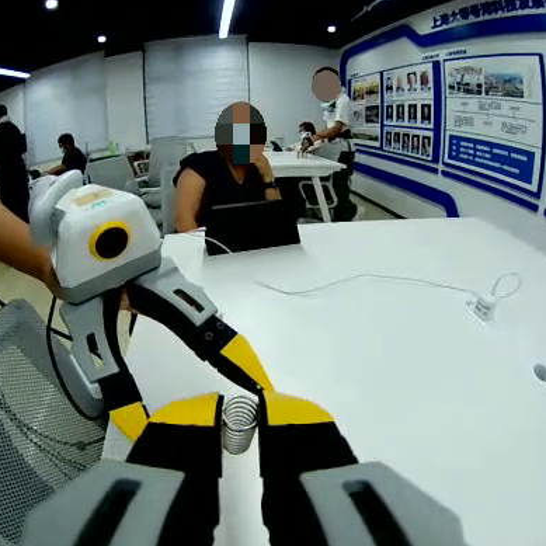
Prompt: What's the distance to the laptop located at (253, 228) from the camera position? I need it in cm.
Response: Approx. 66.5 centimeters

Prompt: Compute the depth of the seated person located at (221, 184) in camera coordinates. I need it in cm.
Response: Approx. 109.7 centimeters

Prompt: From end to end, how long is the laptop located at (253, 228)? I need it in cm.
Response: Approx. 21.9 centimeters

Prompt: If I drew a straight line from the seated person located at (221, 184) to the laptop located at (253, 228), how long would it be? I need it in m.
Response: Approx. 0.491 meters

